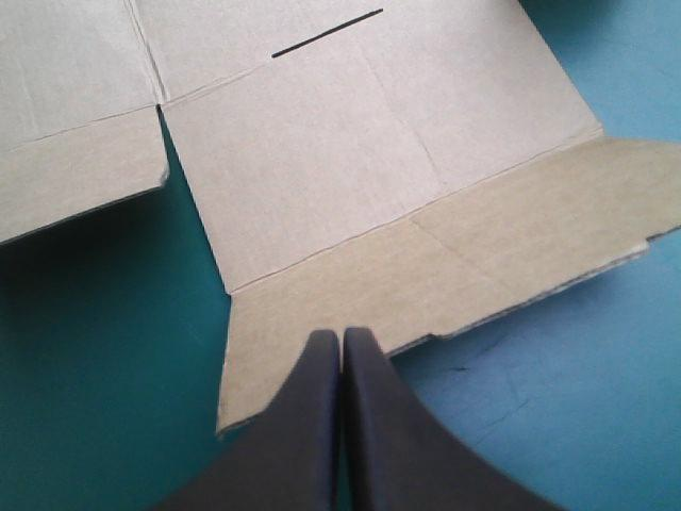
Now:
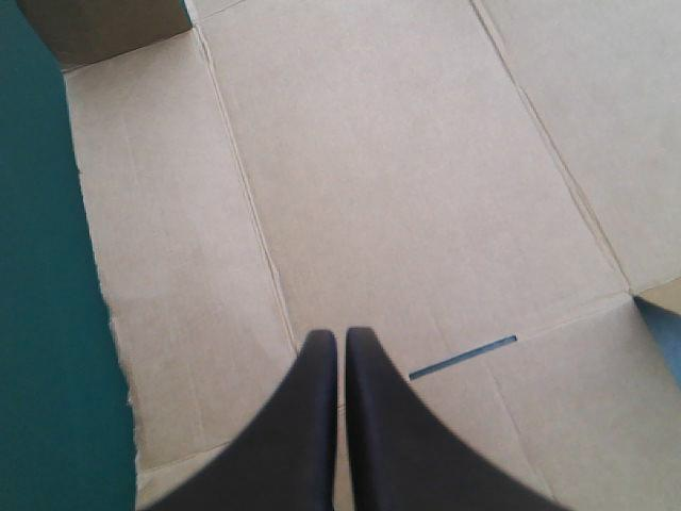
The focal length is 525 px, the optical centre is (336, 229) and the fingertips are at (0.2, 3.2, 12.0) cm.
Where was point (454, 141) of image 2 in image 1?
out of view
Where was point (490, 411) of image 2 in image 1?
[354, 73]
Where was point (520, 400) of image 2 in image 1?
[386, 61]
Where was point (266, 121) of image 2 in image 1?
out of view
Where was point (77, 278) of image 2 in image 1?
out of view
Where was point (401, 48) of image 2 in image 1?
out of view
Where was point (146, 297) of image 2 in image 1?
out of view
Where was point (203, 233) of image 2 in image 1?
out of view
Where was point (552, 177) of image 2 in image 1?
out of view
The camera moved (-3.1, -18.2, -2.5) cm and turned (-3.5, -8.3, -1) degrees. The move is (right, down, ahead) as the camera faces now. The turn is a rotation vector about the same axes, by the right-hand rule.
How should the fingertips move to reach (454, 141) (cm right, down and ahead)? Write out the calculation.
Same point in image 1: out of view, so can't triangulate
Depth by eye ≈ 30.6 cm
Right of the camera = (x − centre x) × depth / focal length = (454 − 336) × 30.6 / 525 = 6.9 cm
Down from the camera = (y − centre y) × depth / focal length = (141 − 229) × 30.6 / 525 = -5.1 cm
From the fingertips = (right, down, depth) − fingertips = (6.9, -5.1, 30.6) − (0.2, 3.2, 12.0) = (6.7, -8.3, 18.6) cm
Is that point where the fingertips would close? no
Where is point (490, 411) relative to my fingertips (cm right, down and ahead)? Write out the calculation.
Same point in image 1: (354, 73)
Lens distortion: small
Without the rotation = (354, 73) rotated by (3.5, 8.3, 1) degrees = (435, 36)
Disparity in y = 36 − 411 = -375 px
Pixels from centre = 36 − 229 = -193 px
Depth = (focal length × move down − pixels from centre × move ahead) / disparity = (525 × (-18.2) − (-193) × (-2.5)) / (-375) = (-9555 − 482.5) / (-375) = -10037.5 / (-375) = 26.8 cm
Right of the camera = (x − centre x) × depth / focal length = (490 − 336) × 26.8 / 525 = 7.9 cm
Down from the camera = (y − centre y) × depth / focal length = (411 − 229) × 26.8 / 525 = 9.3 cm
From the fingertips = (right, down, depth) − fingertips = (7.9, 9.3, 26.8) − (0.2, 3.2, 12.0) = (7.7, 6.1, 14.8) cm
Is that point where the fingertips would close? no
